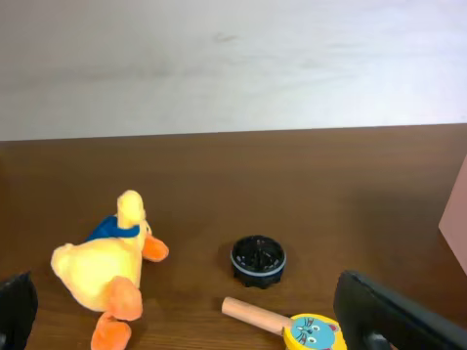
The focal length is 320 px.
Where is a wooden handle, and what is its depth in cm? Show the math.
Pixel: (261, 318)
Edge pixels: (223, 305), (285, 326)
Apparent span = sqrt((285 - 223)^2 + (326 - 305)^2) = 65 px
Actual span ≈ 5.3 cm
Depth = focal length * actual span / apparent span = 320 * 5.3 / 65 = 26.1 cm
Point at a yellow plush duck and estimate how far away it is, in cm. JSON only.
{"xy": [96, 267], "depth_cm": 26.6}
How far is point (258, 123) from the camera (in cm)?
60.6
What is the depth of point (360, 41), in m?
0.51
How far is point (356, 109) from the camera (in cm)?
56.7
